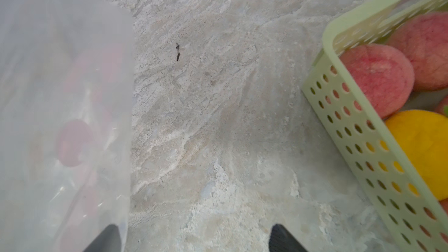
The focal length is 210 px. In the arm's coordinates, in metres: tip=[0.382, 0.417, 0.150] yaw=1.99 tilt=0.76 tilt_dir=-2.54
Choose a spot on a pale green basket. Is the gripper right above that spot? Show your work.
Pale green basket: pixel (361, 126)
Going straight down, the gripper lands at: (218, 206)
Error right in the picture ≈ 0.115 m
Error up in the picture ≈ 0.062 m
Picture right, in the arm's axes = (cos(yaw), sin(yaw)) = (cos(1.99), sin(1.99)) = (-0.407, 0.913)
Picture up, in the arm's axes = (-sin(yaw), cos(yaw)) = (-0.913, -0.407)
Move = error right × picture right + error up × picture up = 0.115 × (-0.407, 0.913) + 0.062 × (-0.913, -0.407) = (-0.103, 0.080) m
New position = tip + move = (0.382, 0.417) + (-0.103, 0.080) = (0.279, 0.497) m
Length of the move = √((-0.103)² + 0.080²) = 0.130 m
Lined up (within 0.02 m)? 0.130 ≥ 0.02, so no
